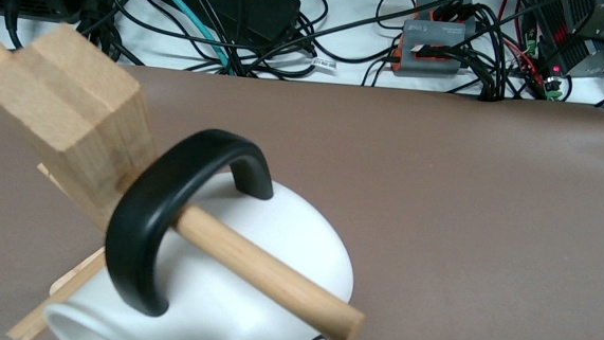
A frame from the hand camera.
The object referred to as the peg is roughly 6 centimetres long.
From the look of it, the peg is 11 centimetres from the camera.
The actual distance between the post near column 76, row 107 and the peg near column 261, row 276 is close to 6 centimetres.
